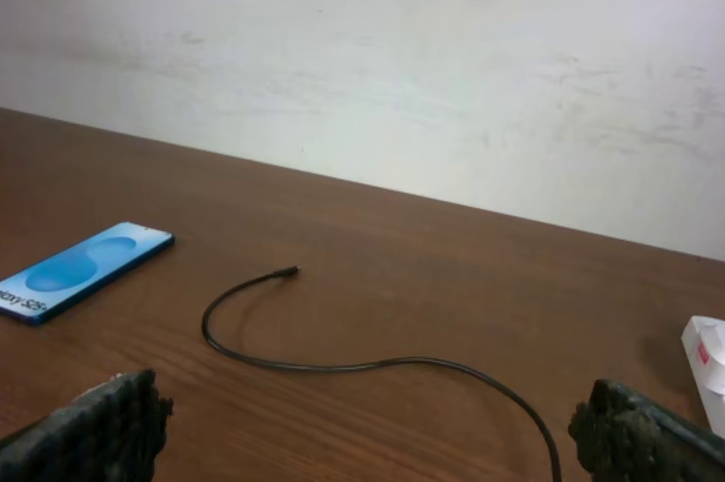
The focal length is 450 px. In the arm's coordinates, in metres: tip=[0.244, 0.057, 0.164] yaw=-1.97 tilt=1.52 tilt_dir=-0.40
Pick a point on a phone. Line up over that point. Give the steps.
Phone: at (39, 294)
Spot straight below the gripper: below the picture
Gap right in the picture: about -0.284 m
Gap up in the picture: about 0.245 m
Picture right, in the arm's axes = (cos(yaw), sin(yaw)) = (cos(-1.97), sin(-1.97)) = (-0.389, -0.921)
Picture up, in the arm's axes = (-sin(yaw), cos(yaw)) = (0.921, -0.389)
Move = gap right * picture right + gap up * picture up = -0.284 * (-0.389, -0.921) + 0.245 * (0.921, -0.389) = (0.336, 0.166) m
Target = tip + move = (0.244, 0.057) + (0.336, 0.166) = (0.580, 0.223) m
Distance to move = sqrt(0.336^2 + 0.166^2) = 0.375 m
Already lined up (within 0.02 m)? 0.375 >= 0.02, so no
